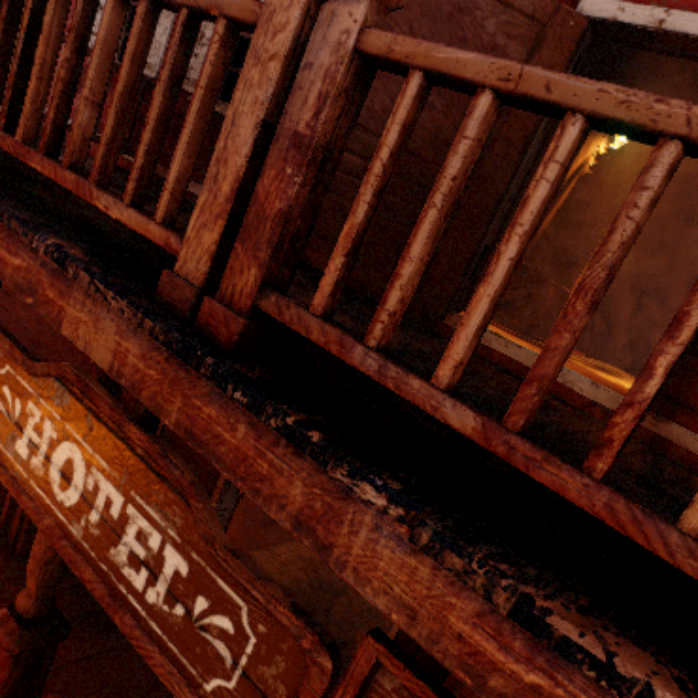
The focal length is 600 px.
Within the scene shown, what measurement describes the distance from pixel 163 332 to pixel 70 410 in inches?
23.0

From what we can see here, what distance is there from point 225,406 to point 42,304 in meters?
0.98

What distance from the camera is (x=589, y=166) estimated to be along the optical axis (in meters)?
8.67

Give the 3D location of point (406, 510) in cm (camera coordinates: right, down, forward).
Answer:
(13, 36, 129)

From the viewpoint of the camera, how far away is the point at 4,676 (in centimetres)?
312

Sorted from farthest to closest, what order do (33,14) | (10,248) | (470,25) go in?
(470,25)
(33,14)
(10,248)

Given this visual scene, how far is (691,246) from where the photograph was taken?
1474cm

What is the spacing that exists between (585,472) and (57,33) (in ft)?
8.69

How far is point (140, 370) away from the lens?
1.84 meters

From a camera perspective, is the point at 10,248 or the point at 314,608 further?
the point at 314,608

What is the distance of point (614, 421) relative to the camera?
4.06ft

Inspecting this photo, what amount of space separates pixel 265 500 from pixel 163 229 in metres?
1.03

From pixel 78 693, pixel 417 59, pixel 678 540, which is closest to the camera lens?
pixel 678 540

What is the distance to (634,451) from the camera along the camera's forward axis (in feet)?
11.4

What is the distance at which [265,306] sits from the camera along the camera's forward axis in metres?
1.78

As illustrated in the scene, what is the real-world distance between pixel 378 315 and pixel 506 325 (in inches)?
305

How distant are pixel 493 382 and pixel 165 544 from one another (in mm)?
2382

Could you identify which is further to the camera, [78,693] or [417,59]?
[78,693]

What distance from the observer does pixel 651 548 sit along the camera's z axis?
3.79 feet

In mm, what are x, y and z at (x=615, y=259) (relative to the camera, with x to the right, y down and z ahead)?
(542, -172, 1280)

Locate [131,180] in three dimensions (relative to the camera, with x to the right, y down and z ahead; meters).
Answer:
(-0.77, -0.58, 2.20)

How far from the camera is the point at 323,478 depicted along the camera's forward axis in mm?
1432

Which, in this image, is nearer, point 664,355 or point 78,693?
point 664,355
